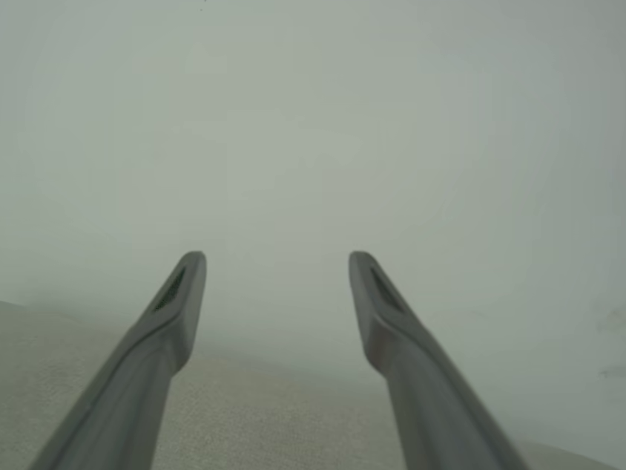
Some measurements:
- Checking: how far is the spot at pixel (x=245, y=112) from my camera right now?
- 55.8 cm
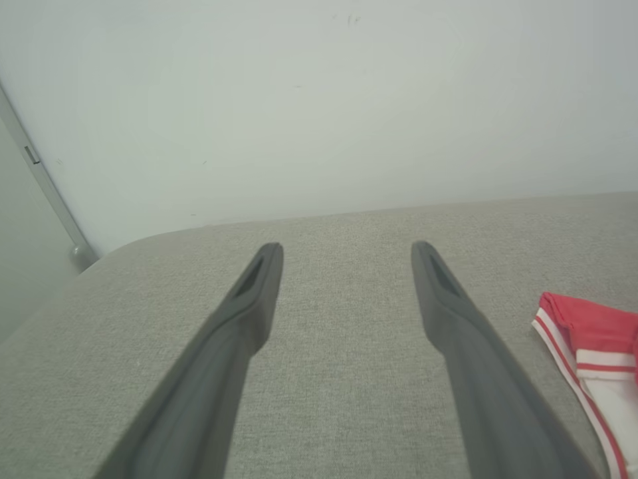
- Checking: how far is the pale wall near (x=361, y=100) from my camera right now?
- 56.8 cm
